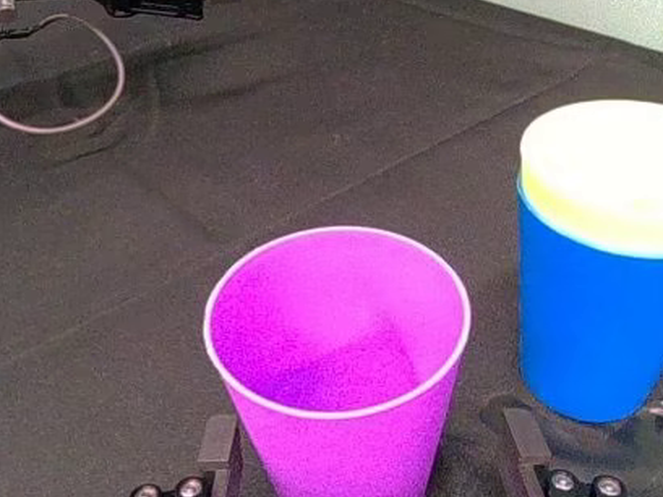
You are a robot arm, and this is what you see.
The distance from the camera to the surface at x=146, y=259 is 12.0 in.
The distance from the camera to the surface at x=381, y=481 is 6.1 in.
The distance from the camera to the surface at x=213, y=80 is 18.1 in.
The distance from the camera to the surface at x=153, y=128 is 16.0 in.
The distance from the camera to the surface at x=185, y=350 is 10.1 in.
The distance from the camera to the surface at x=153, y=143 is 15.4 in.
